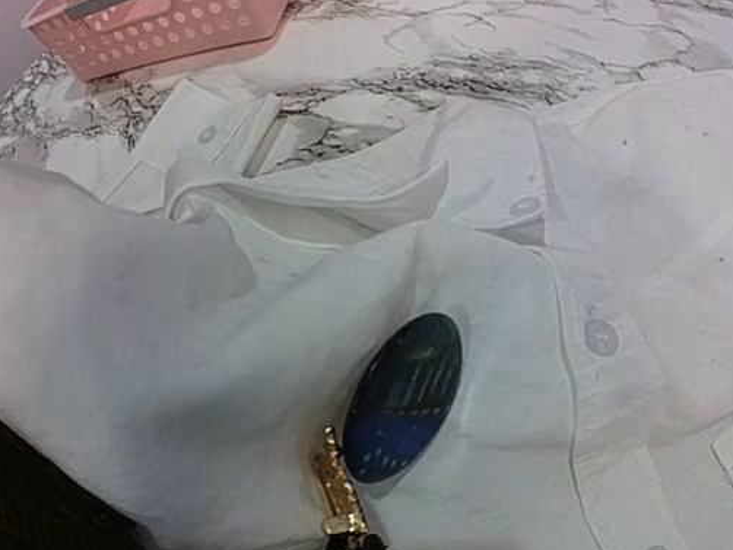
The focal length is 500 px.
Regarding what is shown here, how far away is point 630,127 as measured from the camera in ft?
0.724

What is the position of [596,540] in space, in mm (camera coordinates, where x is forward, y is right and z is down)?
(140, 79, 89)

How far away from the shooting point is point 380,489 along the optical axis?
165 millimetres

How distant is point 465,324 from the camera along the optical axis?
18.2cm

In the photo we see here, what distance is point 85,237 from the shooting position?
6.1 cm

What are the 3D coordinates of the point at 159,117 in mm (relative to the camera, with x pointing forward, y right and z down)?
(286, -130, -101)

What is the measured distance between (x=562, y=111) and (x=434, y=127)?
0.223 feet

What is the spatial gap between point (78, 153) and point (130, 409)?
0.337 metres

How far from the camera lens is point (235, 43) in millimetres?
325

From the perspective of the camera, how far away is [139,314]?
0.065m

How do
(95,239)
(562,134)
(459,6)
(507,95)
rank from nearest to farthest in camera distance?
(95,239) < (562,134) < (507,95) < (459,6)

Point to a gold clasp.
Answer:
(338, 493)

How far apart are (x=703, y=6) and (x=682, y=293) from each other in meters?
0.234

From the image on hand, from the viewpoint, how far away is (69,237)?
0.193ft

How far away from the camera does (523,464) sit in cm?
15.7

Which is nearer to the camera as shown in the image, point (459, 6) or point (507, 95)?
point (507, 95)

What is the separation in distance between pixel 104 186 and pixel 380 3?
223mm

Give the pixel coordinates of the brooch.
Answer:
(405, 396)

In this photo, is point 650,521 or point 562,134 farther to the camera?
point 562,134
